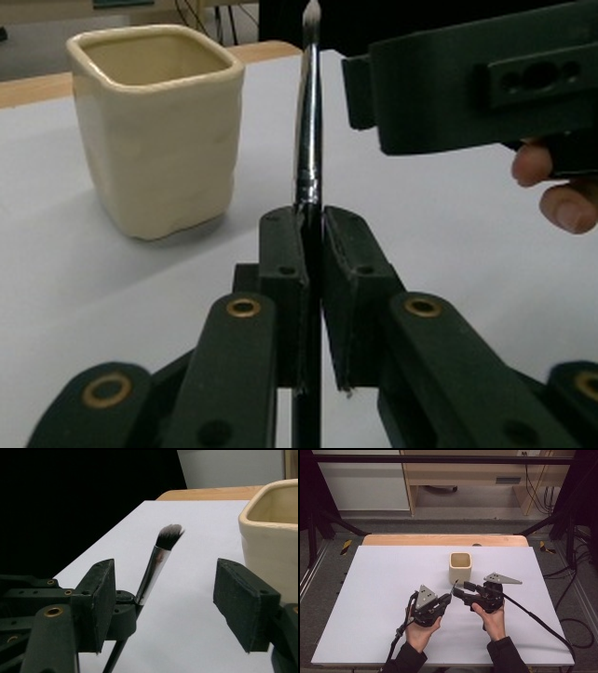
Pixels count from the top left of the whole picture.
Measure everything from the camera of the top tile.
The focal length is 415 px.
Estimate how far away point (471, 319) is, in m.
0.26
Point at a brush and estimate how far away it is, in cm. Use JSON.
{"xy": [307, 113], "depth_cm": 9.2}
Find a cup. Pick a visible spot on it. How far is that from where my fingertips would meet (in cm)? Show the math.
Where the fingertips would meet: at (302, 246), depth ≈ 11.4 cm
Cup: at (153, 125), depth ≈ 20.8 cm
Ahead = object depth - fingertip depth = 20.8 - 11.4 = 9.4 cm
Right of the fingertips ≈ -6.7 cm
Down from the fingertips ≈ -5.5 cm
Straight-line distance = sqrt(ahead^2 + right^2 + down^2) = sqrt(9.4^2 + (-6.7)^2 + (-5.5)^2) = 12.8 cm
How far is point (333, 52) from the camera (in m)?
0.56
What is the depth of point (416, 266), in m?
0.28
